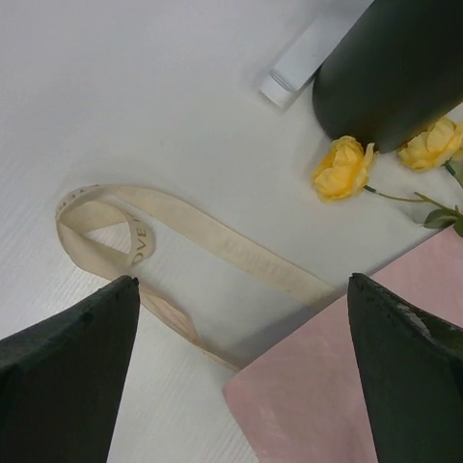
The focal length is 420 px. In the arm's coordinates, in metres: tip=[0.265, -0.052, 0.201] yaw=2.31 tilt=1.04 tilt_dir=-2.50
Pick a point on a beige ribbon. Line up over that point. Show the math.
Beige ribbon: at (88, 212)
Where the gripper would land: (204, 291)
Gap right in the picture ≈ -0.090 m
Gap up in the picture ≈ 0.059 m
Picture right, in the arm's axes = (cos(yaw), sin(yaw)) = (cos(2.31), sin(2.31)) = (-0.674, 0.739)
Picture up, in the arm's axes = (-sin(yaw), cos(yaw)) = (-0.739, -0.674)
Move = gap right * picture right + gap up * picture up = -0.090 * (-0.674, 0.739) + 0.059 * (-0.739, -0.674) = (0.017, -0.106) m
Goal = tip + move = (0.265, -0.052) + (0.017, -0.106) = (0.282, -0.158) m
Length of the move = sqrt(0.017^2 + (-0.106)^2) = 0.107 m
Already lined up (within 0.02 m)? 0.107 >= 0.02, so no
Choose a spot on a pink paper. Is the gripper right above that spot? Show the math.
Pink paper: at (295, 400)
Where the gripper would land: (204, 291)
Gap right in the picture ≈ 0.071 m
Gap up in the picture ≈ -0.085 m
Picture right, in the arm's axes = (cos(yaw), sin(yaw)) = (cos(2.31), sin(2.31)) = (-0.674, 0.739)
Picture up, in the arm's axes = (-sin(yaw), cos(yaw)) = (-0.739, -0.674)
Move = gap right * picture right + gap up * picture up = 0.071 * (-0.674, 0.739) + (-0.085) * (-0.739, -0.674) = (0.015, 0.110) m
Goal = tip + move = (0.265, -0.052) + (0.015, 0.110) = (0.280, 0.058) m
Length of the move = sqrt(0.015^2 + 0.110^2) = 0.111 m
Lined up (within 0.02 m)? 0.111 >= 0.02, so no
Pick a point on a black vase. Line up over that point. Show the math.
Black vase: at (422, 50)
Where the gripper would land: (204, 291)
Gap right in the picture ≈ 0.111 m
Gap up in the picture ≈ 0.133 m
Picture right, in the arm's axes = (cos(yaw), sin(yaw)) = (cos(2.31), sin(2.31)) = (-0.674, 0.739)
Picture up, in the arm's axes = (-sin(yaw), cos(yaw)) = (-0.739, -0.674)
Move = gap right * picture right + gap up * picture up = 0.111 * (-0.674, 0.739) + 0.133 * (-0.739, -0.674) = (-0.173, -0.008) m
Goal = tip + move = (0.265, -0.052) + (-0.173, -0.008) = (0.092, -0.060) m
Length of the move = sqrt((-0.173)^2 + (-0.008)^2) = 0.173 m
Already lined up (within 0.02 m)? 0.173 >= 0.02, so no
